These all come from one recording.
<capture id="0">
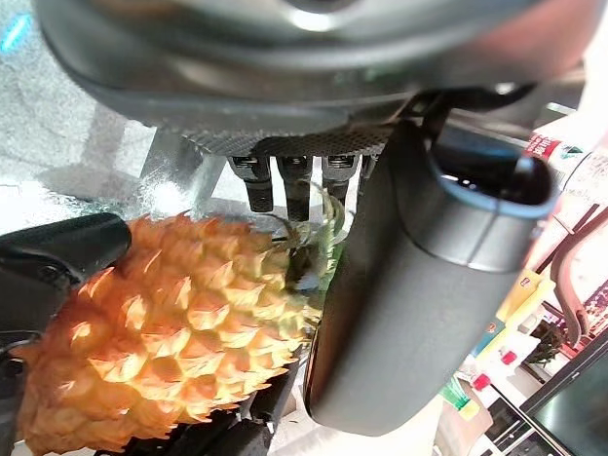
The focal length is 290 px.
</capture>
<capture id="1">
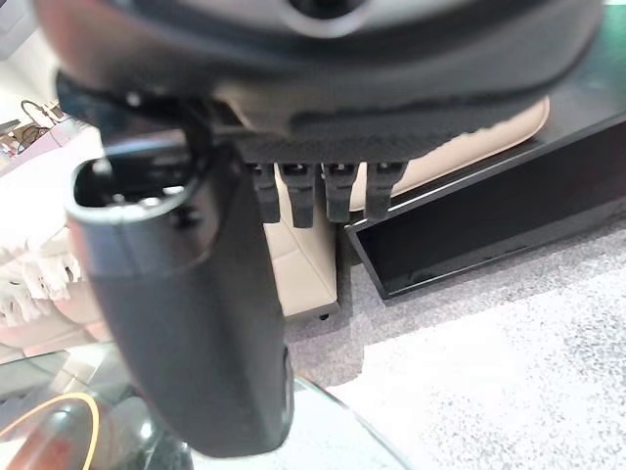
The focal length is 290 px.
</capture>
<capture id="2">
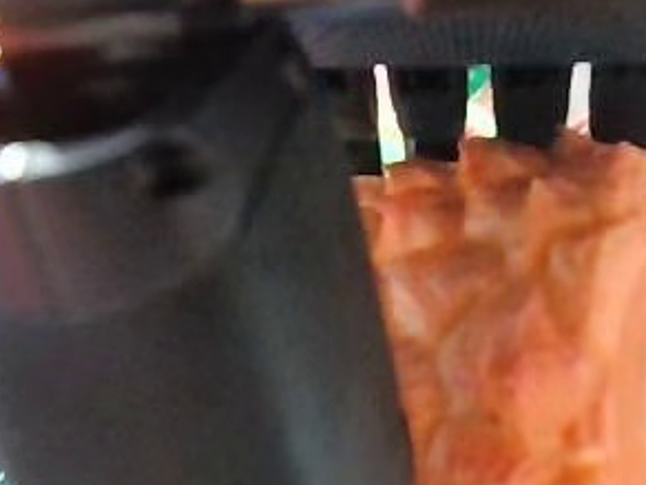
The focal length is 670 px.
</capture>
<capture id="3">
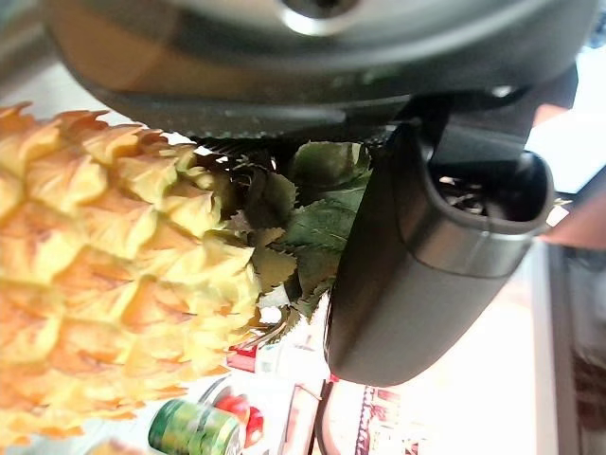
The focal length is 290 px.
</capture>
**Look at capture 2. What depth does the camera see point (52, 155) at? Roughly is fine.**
5 cm

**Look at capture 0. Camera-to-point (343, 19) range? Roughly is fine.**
4 cm

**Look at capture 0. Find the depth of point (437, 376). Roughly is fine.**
6 cm

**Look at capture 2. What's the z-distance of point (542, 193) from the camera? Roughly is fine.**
8 cm

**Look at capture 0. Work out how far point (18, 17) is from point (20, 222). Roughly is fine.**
13 cm

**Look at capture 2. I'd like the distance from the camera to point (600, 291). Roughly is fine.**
7 cm

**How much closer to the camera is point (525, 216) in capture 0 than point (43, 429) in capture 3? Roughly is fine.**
3 cm

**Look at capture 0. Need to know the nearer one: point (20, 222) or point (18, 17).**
point (18, 17)

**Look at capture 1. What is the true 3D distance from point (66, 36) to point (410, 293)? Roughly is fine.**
61 cm

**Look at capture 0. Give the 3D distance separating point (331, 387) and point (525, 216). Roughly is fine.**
6 cm

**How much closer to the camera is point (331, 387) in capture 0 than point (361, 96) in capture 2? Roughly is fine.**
3 cm

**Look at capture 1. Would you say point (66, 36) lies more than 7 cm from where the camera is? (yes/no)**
no

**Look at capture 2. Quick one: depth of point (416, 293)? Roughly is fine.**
8 cm

